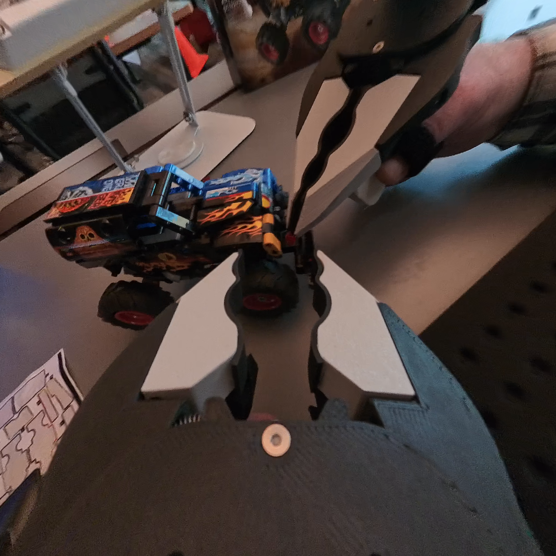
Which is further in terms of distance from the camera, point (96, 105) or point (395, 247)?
point (96, 105)

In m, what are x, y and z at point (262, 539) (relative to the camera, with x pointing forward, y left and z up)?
(0.037, 0.002, -0.042)

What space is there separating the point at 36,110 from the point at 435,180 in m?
1.552

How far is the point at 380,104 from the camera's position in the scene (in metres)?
0.128

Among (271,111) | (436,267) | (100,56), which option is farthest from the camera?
(100,56)

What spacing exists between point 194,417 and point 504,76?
25.1 cm

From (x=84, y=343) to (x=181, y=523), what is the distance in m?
0.268

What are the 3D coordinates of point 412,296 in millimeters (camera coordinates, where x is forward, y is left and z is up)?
(180, -104, -14)

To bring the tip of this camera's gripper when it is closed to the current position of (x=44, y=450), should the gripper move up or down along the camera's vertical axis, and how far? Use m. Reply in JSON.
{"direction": "down", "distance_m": 0.157}

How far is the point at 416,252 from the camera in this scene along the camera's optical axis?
0.648ft

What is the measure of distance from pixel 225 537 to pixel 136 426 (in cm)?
3.1

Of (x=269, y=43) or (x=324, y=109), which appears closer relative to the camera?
(x=324, y=109)

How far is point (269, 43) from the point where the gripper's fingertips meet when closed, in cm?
43.5

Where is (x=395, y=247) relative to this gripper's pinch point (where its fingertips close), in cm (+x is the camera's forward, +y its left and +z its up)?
(5.3, -10.3, 1.1)

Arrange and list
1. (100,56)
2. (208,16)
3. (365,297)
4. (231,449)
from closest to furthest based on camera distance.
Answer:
1. (231,449)
2. (365,297)
3. (100,56)
4. (208,16)

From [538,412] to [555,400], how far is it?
0.011 meters

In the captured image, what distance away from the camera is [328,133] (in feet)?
0.486

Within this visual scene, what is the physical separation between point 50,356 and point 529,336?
393 millimetres

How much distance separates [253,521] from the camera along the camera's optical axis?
0.128ft

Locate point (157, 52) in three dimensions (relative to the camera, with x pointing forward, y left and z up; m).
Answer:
(3.405, 1.756, 3.295)

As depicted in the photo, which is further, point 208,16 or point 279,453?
point 208,16

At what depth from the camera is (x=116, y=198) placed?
14.3cm

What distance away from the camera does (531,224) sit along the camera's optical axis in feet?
0.607

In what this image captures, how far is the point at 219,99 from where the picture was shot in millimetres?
446

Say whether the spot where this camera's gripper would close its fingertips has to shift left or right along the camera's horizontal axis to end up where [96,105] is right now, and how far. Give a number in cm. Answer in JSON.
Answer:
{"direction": "left", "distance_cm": 84.4}

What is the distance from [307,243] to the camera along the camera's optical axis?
17.0 centimetres

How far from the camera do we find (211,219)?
0.150 meters
